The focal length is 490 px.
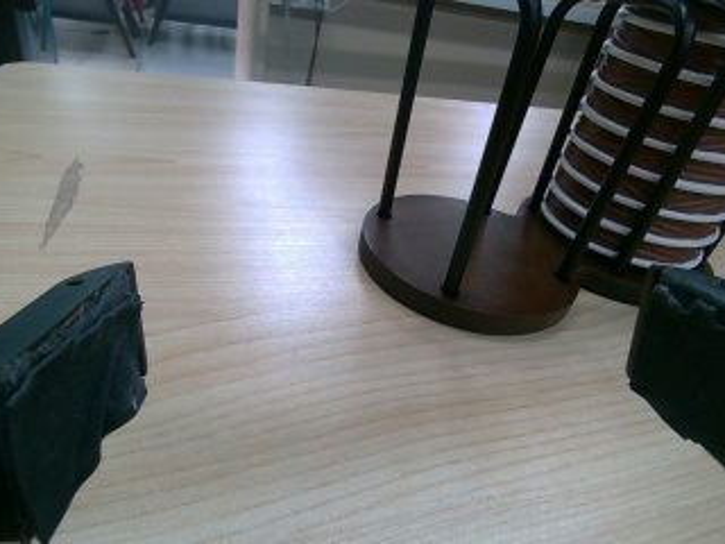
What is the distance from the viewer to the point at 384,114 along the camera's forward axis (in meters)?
0.452

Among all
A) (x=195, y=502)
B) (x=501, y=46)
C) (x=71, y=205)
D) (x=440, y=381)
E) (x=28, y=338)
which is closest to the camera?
(x=28, y=338)

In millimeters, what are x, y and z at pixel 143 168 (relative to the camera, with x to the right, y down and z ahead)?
(-127, -60, 278)

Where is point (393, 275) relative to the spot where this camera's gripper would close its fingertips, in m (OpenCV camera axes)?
(0.010, -0.006, 0.104)

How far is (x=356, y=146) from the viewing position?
372 mm

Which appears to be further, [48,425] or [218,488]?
[218,488]

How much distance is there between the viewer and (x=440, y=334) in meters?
0.207

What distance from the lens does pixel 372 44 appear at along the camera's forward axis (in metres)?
1.534

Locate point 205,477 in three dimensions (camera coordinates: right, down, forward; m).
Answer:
(-0.044, 0.057, 0.134)

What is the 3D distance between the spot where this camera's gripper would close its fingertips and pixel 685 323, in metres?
0.058

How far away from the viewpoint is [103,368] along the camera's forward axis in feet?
0.232

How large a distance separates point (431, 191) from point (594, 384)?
0.549ft

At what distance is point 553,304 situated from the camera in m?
0.222

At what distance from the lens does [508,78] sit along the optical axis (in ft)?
0.542

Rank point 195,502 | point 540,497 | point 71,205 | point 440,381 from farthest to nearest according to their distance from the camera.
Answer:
point 71,205, point 440,381, point 540,497, point 195,502

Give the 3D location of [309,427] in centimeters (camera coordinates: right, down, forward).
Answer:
(-1.7, 4.9, 15.5)

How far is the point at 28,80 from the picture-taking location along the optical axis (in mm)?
361

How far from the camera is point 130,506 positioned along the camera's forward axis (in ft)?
0.403

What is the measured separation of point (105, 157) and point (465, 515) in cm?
26.7

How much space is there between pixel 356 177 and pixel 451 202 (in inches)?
2.66

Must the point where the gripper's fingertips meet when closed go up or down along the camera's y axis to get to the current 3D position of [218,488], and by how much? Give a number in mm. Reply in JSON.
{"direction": "down", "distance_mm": 52}

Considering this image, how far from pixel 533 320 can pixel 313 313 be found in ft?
0.308

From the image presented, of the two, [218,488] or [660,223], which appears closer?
[218,488]

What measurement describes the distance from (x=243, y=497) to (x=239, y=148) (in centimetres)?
25.0

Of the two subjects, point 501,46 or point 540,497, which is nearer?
point 540,497

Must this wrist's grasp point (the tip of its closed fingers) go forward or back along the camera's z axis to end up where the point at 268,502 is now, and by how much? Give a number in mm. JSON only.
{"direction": "forward", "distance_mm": 18}

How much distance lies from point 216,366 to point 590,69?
0.234 meters
